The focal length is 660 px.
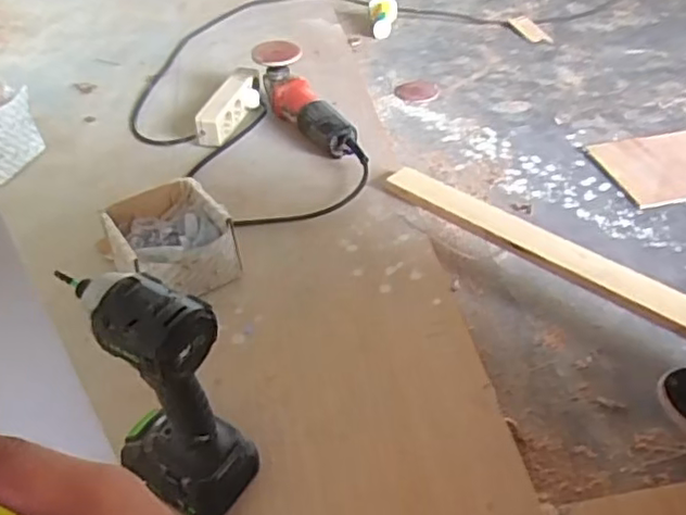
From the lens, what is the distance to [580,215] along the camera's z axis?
3.428ft

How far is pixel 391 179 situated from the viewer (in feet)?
3.226

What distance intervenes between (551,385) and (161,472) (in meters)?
0.450

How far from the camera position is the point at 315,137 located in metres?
1.067

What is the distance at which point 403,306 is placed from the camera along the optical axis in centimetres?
80.4

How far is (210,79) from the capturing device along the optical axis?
1.341 m

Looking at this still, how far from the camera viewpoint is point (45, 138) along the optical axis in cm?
114.5

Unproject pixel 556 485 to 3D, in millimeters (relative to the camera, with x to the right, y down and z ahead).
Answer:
(221, 236, 688)

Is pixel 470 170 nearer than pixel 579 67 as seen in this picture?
Yes

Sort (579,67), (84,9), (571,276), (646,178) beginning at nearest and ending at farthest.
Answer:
(571,276)
(646,178)
(579,67)
(84,9)

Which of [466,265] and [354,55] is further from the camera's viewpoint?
[354,55]

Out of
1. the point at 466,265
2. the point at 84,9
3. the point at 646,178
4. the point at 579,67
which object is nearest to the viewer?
the point at 466,265

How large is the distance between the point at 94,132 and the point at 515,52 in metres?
0.933

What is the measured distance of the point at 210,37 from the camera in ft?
4.901

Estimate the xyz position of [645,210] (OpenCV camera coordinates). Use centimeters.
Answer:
(47.4, -7.4, 104.1)

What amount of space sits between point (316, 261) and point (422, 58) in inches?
32.29

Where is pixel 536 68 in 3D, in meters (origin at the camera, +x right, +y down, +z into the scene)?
(0.424, -0.412, 1.452)

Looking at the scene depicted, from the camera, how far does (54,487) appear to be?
20.6 cm

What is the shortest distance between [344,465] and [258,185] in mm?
504

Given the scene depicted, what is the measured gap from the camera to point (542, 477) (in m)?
0.693

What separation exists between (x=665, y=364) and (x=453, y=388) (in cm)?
29.6

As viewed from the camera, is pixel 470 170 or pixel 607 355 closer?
pixel 607 355

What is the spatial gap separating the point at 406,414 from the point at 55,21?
144.8cm
